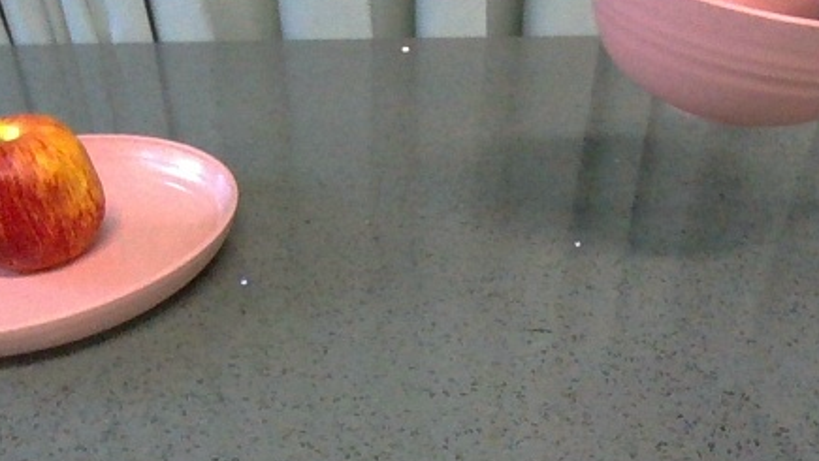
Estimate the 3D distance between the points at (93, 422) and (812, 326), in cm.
30.3
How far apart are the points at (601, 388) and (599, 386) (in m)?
0.001
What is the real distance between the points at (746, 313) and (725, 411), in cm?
7.2
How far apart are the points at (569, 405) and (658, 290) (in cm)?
9.8
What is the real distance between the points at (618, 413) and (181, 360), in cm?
17.7
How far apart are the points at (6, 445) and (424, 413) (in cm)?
15.3
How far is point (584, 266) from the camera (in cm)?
36.5
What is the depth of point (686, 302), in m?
0.337
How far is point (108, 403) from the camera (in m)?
0.284
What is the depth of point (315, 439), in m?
0.267
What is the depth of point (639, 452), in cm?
26.0
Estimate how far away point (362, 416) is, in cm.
27.7
